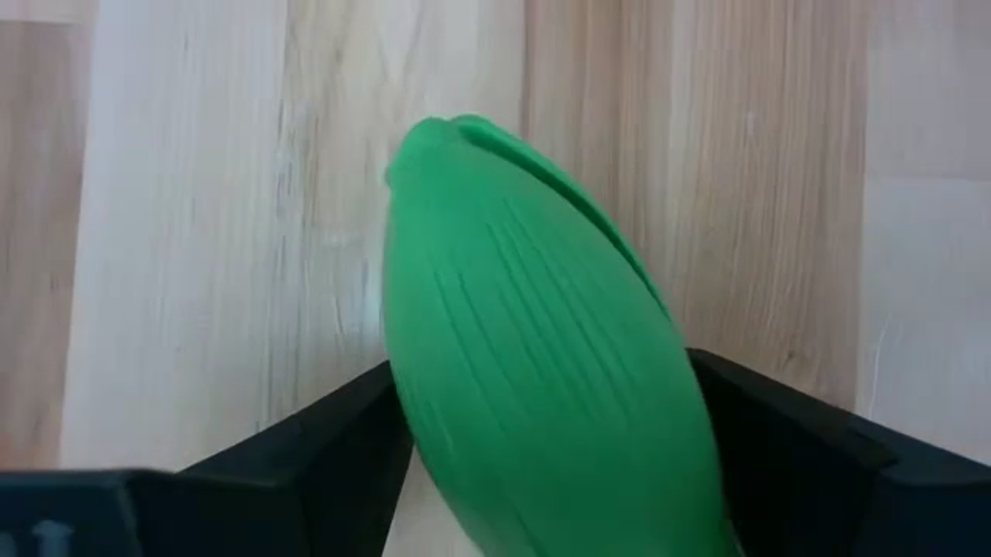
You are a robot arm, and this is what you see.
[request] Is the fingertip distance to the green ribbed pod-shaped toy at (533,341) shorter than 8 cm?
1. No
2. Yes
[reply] 2. Yes
